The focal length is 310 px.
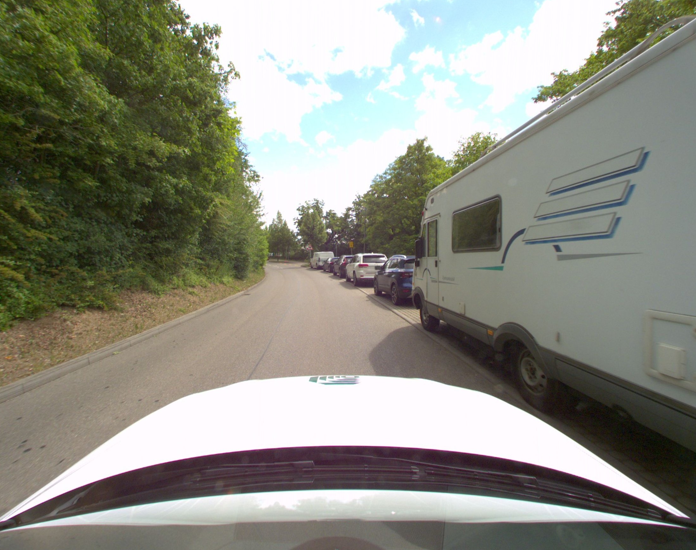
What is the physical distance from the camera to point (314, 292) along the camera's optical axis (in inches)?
566

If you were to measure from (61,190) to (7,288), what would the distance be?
2.03 m

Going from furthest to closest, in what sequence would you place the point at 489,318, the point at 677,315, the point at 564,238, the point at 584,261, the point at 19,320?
1. the point at 19,320
2. the point at 489,318
3. the point at 564,238
4. the point at 584,261
5. the point at 677,315

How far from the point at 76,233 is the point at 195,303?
4.06 metres

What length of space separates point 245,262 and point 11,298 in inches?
526

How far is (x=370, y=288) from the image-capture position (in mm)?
15245

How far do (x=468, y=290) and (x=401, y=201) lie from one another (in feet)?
79.9

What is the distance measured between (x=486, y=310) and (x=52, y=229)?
7.71 meters

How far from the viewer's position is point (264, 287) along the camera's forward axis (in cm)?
1824

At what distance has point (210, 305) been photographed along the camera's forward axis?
33.0 feet

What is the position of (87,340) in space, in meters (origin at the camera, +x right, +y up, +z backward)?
(-4.53, -1.12, -5.17)

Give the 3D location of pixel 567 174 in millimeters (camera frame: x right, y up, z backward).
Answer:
(1737, 790, -2513)

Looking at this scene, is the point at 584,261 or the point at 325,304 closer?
the point at 584,261

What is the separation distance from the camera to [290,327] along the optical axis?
7.24m

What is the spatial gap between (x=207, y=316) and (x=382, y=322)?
503cm

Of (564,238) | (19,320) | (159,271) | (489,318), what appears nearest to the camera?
(564,238)

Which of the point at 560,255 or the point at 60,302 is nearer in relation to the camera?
the point at 560,255

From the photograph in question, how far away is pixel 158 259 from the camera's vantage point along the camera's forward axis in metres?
9.31

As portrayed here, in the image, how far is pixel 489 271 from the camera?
3737 mm

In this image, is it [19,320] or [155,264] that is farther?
[155,264]

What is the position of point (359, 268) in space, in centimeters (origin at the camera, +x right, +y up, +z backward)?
(53, 39, -1589)

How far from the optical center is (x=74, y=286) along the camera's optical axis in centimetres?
585

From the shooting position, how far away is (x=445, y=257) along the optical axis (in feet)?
16.6
